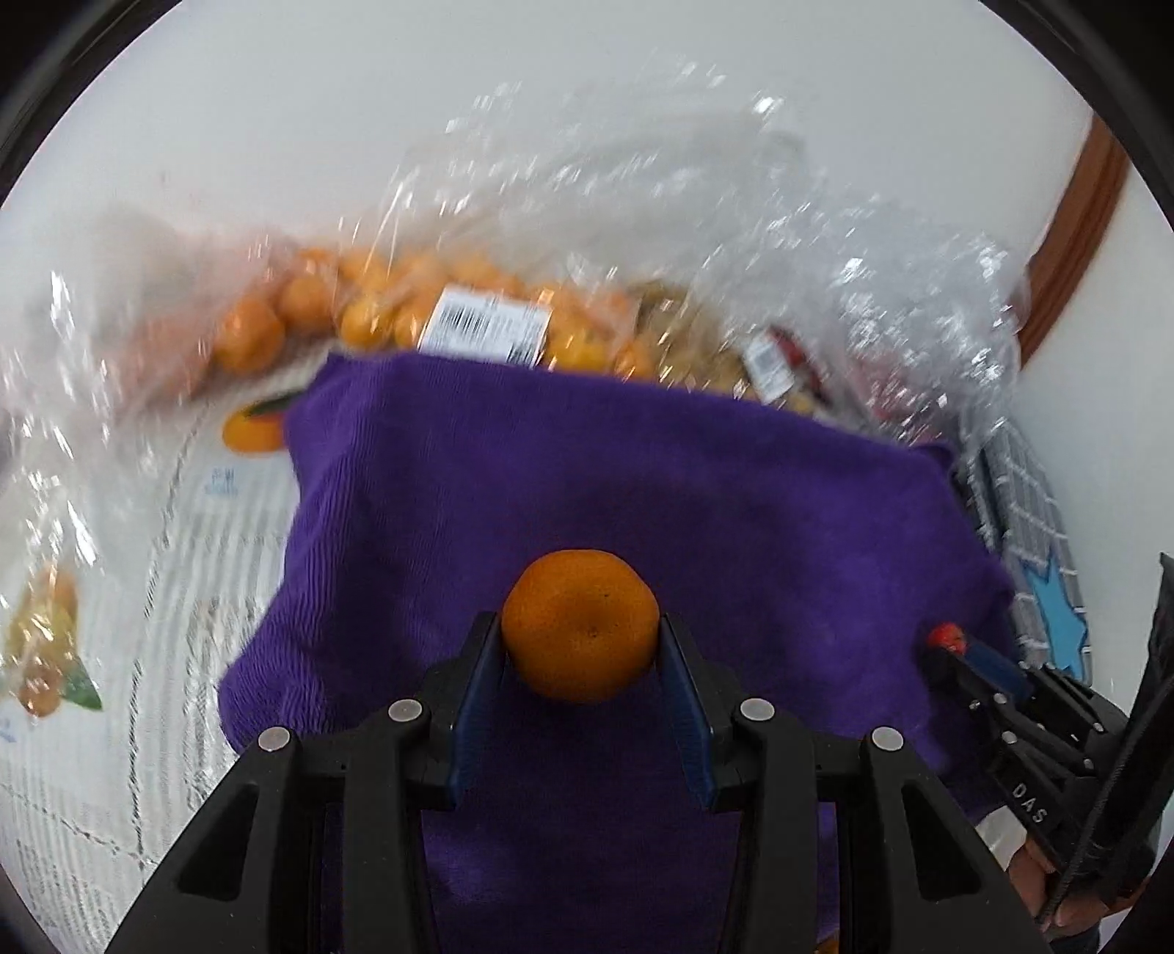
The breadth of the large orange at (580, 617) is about 4.0 centimetres.
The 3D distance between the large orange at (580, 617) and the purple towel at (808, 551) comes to 14.2 centimetres.
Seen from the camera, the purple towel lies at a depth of 19.7 centimetres.
